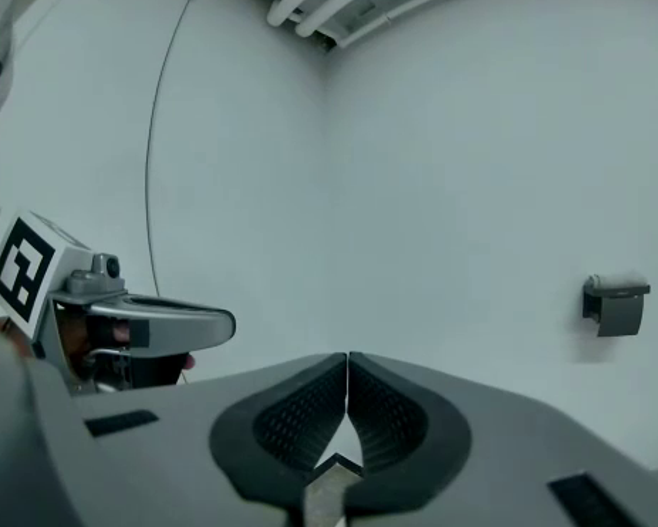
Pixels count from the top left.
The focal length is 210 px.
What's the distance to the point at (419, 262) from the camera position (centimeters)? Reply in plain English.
Along the camera's viewing axis, the point at (419, 262) is 74 cm out.
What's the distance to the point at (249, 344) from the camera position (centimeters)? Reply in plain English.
Along the camera's viewing axis, the point at (249, 344) is 78 cm out.
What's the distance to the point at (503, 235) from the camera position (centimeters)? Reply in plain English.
Along the camera's viewing axis, the point at (503, 235) is 54 cm out.
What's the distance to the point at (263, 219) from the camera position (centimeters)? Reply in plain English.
Along the camera's viewing axis, the point at (263, 219) is 85 cm out.
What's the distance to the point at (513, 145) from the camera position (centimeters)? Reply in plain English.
Along the camera's viewing axis, the point at (513, 145) is 49 cm out.
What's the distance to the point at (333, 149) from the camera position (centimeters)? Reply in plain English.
Along the camera's viewing axis, the point at (333, 149) is 106 cm out.
